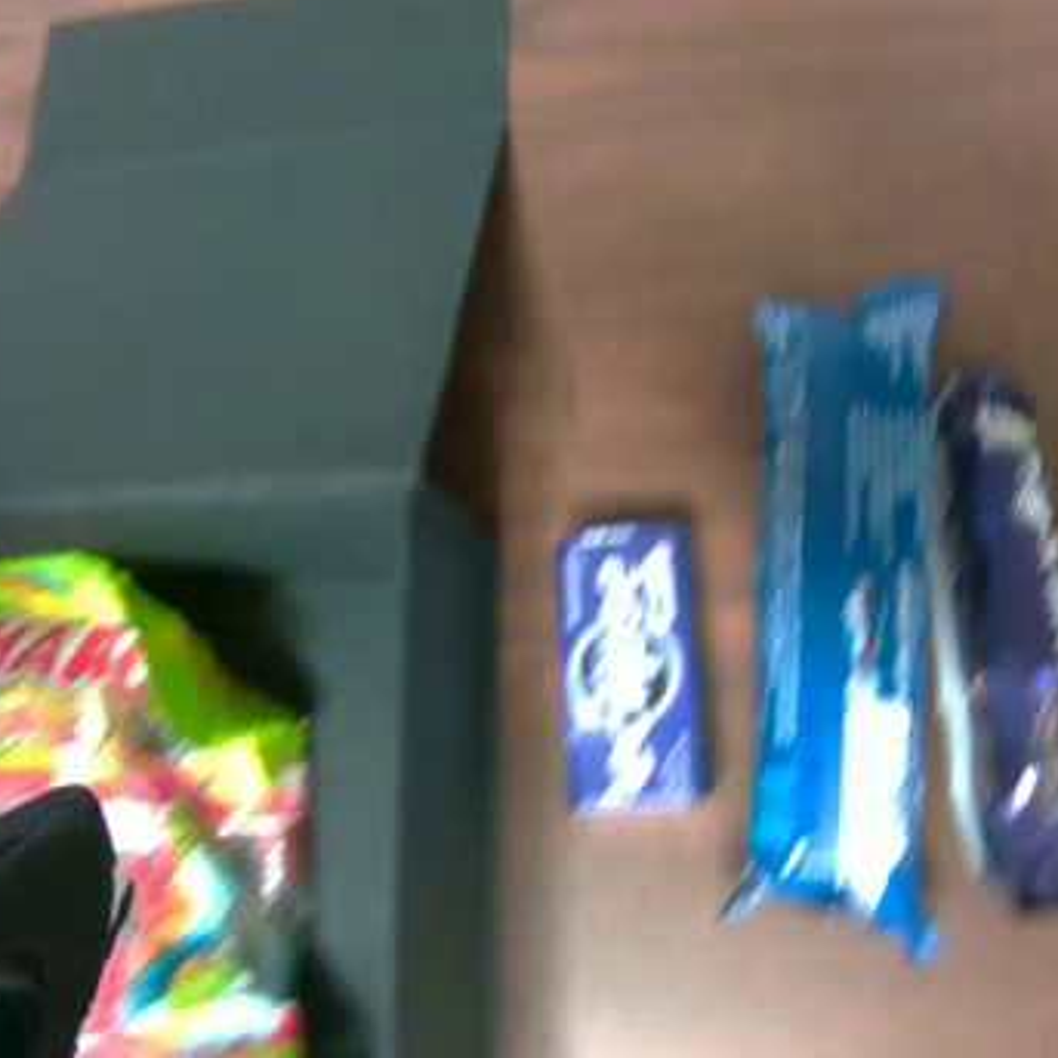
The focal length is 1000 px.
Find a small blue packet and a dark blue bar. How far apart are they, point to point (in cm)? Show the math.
Small blue packet: at (630, 658), depth ≈ 28.2 cm
Dark blue bar: at (1016, 643), depth ≈ 26.5 cm
Offset across the image ≈ 10.2 cm
Depth offset = 28.2 − 26.5 = 1.7 cm
Distance = √(offset across the image² + depth offset²) = √(10.2² + 1.7²) = 10.3 cm
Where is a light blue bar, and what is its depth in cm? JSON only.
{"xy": [859, 627], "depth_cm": 25.6}
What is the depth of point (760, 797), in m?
0.256
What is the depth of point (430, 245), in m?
0.314
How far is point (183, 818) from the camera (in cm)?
28.9
